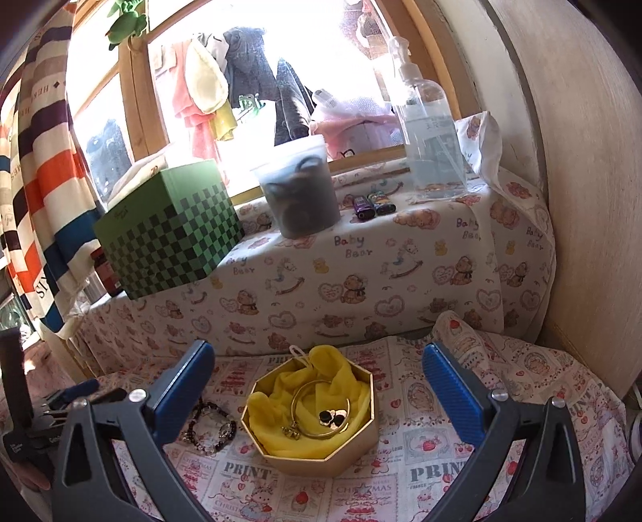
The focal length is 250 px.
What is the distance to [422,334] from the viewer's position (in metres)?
0.279

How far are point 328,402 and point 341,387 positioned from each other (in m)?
0.020

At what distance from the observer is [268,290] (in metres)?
0.283

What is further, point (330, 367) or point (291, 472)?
point (330, 367)

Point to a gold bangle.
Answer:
(321, 410)

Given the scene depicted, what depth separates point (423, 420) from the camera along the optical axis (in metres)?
0.168

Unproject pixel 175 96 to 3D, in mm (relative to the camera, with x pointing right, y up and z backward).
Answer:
(-428, 518, -498)

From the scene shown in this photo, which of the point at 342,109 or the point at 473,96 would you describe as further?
the point at 342,109

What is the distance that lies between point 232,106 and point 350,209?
577mm

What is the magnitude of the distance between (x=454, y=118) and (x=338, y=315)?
1.087 feet

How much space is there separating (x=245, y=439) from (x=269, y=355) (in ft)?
0.455

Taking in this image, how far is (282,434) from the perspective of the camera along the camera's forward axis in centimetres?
18.7

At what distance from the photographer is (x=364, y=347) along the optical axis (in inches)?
11.21

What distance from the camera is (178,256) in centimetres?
24.6

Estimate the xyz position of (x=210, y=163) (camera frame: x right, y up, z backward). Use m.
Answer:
(-0.152, 0.152, -0.297)

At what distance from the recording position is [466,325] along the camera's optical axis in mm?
224

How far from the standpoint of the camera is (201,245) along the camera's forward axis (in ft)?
0.842
